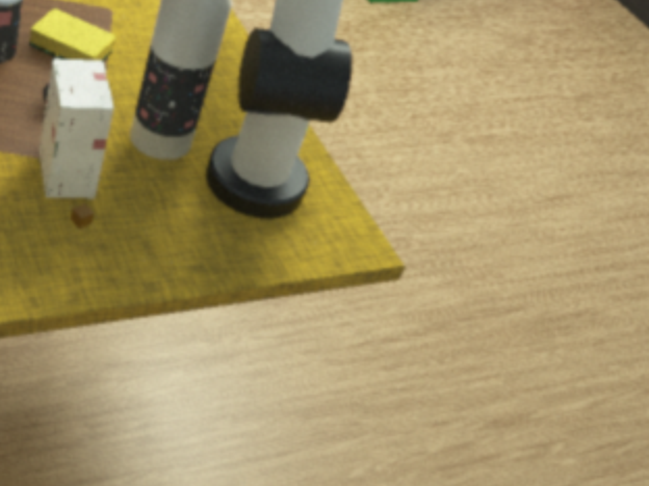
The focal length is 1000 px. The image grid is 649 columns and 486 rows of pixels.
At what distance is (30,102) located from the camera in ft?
4.40

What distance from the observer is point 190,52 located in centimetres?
122.4

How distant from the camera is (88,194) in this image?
1241 millimetres

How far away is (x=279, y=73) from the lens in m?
1.18

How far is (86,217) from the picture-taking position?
119.7 centimetres

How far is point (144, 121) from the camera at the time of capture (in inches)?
51.57

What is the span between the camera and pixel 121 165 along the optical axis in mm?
1310

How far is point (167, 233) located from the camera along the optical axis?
1.25 meters

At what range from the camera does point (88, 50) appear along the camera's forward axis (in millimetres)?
1412
